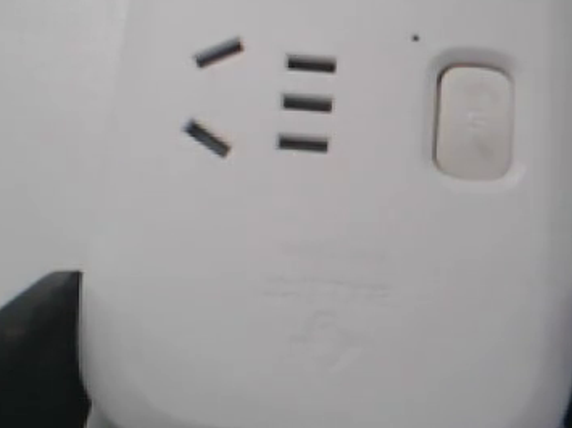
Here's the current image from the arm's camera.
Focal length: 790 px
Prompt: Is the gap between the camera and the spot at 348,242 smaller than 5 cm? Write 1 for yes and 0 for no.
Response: 0

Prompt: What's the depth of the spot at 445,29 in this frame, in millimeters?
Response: Looks like 118 mm.

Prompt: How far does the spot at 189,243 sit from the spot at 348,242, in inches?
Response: Around 0.9 in.

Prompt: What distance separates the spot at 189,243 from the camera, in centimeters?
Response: 11.2 cm.

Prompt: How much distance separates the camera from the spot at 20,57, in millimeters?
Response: Its depth is about 151 mm.

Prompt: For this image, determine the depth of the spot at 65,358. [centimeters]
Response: Estimated at 9.7 cm.

